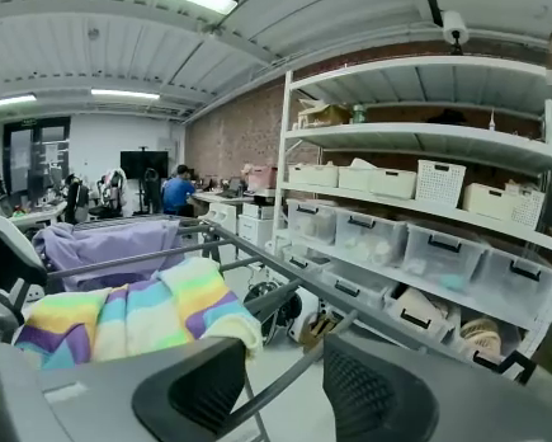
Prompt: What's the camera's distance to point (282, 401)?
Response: 0.72 m.

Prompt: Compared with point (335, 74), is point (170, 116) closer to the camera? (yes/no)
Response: No.

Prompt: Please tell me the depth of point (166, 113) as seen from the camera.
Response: 4.31 m.

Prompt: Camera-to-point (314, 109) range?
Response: 1.24 m.

